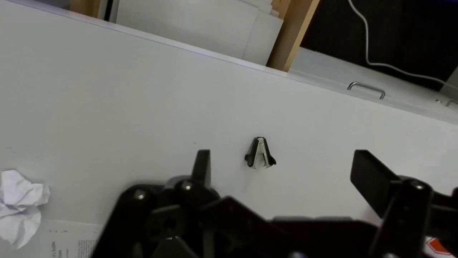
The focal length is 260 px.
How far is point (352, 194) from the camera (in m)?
0.580
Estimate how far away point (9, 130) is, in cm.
35.9
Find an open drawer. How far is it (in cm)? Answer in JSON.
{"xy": [295, 39], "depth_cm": 42.5}
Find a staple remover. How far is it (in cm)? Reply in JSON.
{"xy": [261, 153], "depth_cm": 45.6}
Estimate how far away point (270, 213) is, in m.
0.558
